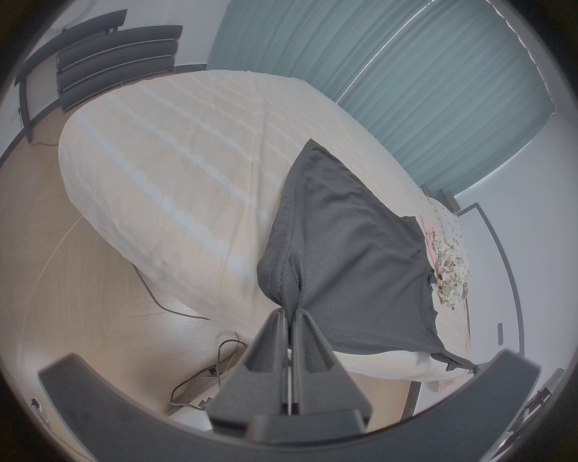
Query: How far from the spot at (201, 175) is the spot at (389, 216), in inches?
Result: about 17.3 inches
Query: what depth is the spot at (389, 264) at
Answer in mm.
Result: about 299 millimetres
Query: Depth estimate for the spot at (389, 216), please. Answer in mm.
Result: about 381 millimetres
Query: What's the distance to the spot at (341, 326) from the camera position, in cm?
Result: about 19.0 centimetres
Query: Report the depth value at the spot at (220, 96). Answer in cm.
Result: about 30.3 centimetres
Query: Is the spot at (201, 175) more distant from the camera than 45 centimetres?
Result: no
